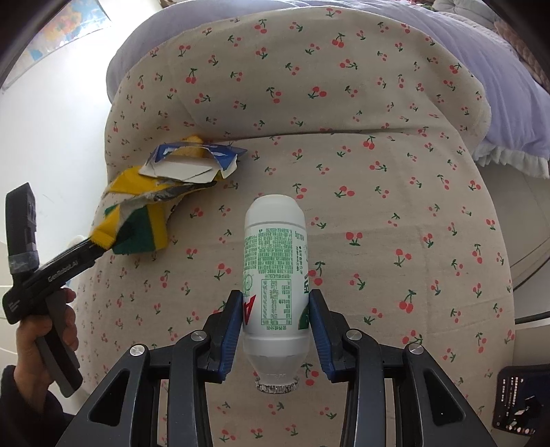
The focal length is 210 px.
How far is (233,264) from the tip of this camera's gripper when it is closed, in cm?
6.9

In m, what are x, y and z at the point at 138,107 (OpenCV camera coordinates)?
(-0.171, -0.166, 0.180)

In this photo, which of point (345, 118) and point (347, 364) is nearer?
point (347, 364)

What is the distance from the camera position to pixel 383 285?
0.145 metres

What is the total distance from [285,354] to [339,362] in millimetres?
36

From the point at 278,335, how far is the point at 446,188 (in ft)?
0.664

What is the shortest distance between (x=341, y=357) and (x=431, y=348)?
112 millimetres

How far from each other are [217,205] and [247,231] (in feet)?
0.349

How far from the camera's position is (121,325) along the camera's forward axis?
191 mm

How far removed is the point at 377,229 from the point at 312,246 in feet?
0.189

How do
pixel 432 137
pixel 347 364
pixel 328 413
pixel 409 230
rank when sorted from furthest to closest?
pixel 432 137 > pixel 409 230 > pixel 328 413 > pixel 347 364

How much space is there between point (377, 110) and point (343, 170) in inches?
3.28

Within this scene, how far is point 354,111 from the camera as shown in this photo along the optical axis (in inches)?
7.05

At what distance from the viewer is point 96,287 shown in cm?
22.4

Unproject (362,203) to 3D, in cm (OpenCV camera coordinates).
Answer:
(7.6, -3.3, 17.3)

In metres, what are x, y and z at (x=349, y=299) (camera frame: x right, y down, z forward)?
(0.054, 0.044, 0.149)

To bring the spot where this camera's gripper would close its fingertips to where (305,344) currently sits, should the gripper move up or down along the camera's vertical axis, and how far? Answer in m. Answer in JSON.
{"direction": "down", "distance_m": 0.018}

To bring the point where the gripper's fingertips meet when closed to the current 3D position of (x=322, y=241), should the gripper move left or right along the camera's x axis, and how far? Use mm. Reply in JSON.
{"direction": "right", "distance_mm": 36}

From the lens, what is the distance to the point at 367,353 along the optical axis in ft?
0.210

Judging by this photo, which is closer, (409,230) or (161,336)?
(409,230)

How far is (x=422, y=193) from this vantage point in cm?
16.0

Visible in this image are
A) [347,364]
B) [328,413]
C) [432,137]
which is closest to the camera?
[347,364]

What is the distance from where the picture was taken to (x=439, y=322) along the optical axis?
121 mm

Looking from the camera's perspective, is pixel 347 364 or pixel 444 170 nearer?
pixel 347 364

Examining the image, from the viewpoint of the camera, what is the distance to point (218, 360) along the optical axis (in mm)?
68

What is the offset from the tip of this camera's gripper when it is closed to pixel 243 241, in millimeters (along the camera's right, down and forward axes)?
(-31, -37, 60)

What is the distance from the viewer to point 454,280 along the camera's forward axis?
12.8 centimetres
